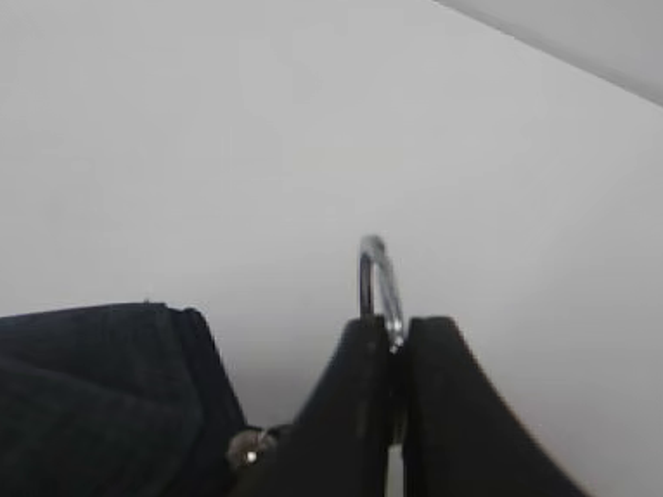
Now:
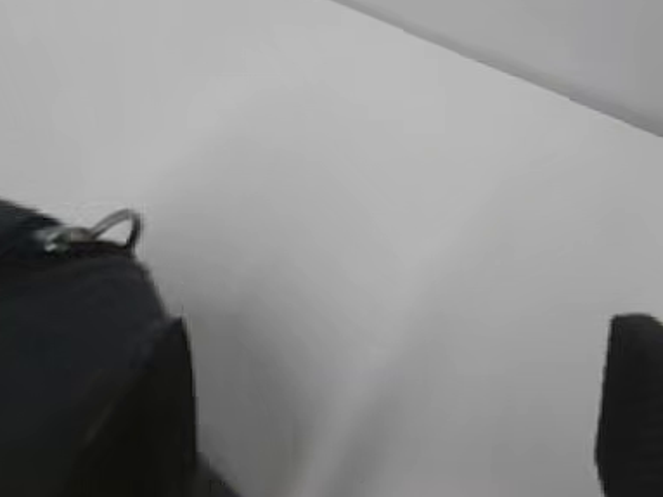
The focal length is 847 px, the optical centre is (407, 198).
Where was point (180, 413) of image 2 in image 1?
on the gripper
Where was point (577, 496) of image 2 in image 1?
out of view
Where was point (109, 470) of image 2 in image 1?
on the gripper
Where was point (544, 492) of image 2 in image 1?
out of view
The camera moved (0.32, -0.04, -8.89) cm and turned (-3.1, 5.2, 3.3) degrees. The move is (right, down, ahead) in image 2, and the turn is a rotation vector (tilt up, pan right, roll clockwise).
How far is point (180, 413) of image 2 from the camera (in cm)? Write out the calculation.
Same point in image 1: it moves with the camera, so can't triangulate
Depth by eye ≈ 11.0 cm
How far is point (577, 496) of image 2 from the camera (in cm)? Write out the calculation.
Same point in image 1: out of view, so can't triangulate
Depth by eye ≈ 31.7 cm
